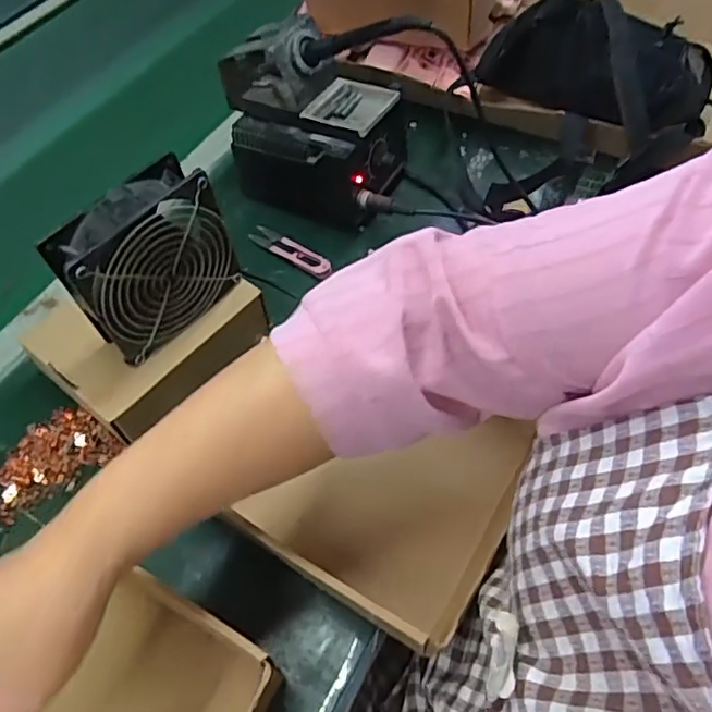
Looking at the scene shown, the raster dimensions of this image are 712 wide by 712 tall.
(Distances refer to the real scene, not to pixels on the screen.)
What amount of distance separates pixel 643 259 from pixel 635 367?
43 millimetres

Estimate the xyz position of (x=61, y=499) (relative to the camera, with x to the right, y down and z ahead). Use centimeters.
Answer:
(-23.0, 11.2, 48.6)

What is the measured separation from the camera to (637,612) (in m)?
0.219

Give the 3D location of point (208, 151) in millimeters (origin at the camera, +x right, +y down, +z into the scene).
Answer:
(-169, -235, 714)

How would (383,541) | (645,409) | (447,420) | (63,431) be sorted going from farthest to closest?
1. (63,431)
2. (383,541)
3. (447,420)
4. (645,409)

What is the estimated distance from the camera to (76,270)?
40.4cm

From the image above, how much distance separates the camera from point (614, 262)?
25.9 centimetres

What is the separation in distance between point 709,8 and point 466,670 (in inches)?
30.83

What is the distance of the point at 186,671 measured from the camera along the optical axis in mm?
418

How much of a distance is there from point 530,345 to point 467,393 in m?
0.054

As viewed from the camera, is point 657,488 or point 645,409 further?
point 645,409

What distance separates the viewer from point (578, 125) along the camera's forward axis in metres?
0.628

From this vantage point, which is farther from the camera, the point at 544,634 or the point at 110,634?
the point at 110,634

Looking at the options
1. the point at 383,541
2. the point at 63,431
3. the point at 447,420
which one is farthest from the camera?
the point at 63,431

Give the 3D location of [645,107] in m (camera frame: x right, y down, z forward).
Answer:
(0.294, -0.253, 0.632)

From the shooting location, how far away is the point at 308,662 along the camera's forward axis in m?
0.415

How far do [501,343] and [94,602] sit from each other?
223mm

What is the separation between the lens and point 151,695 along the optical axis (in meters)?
0.404

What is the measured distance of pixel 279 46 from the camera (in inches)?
21.80

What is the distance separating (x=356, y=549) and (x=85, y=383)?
0.806ft

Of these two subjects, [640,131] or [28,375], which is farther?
[640,131]

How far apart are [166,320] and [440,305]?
268 millimetres

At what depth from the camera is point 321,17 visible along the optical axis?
771 mm
